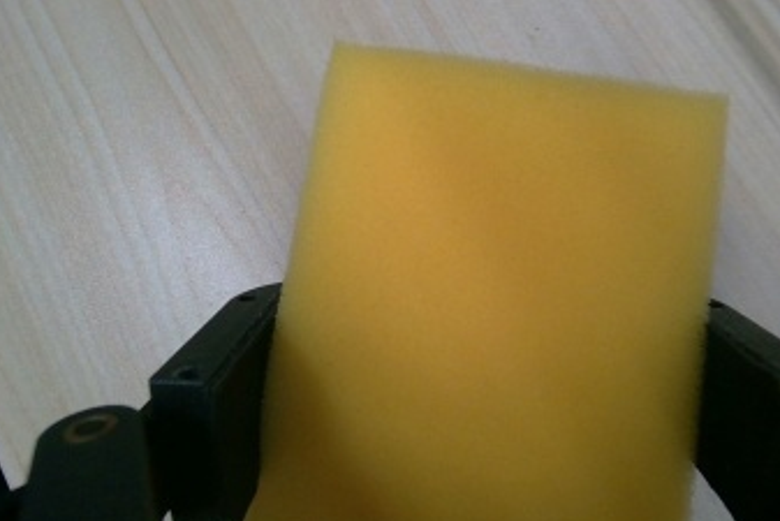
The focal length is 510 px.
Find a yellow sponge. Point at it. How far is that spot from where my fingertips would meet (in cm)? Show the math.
Where the fingertips would meet: pixel (460, 304), depth ≈ 11.2 cm
Yellow sponge: pixel (498, 311), depth ≈ 7.3 cm
Forward = object depth - fingertip depth = 7.3 - 11.2 = -3.9 cm
Right of the fingertips ≈ 0.2 cm
Down from the fingertips ≈ -0.1 cm
Distance = √(forward² + right² + down²) = √((-3.9)² + 0.2² + (-0.1)²) = 3.9 cm
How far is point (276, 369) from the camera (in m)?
0.075
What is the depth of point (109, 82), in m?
0.139
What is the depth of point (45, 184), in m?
0.137
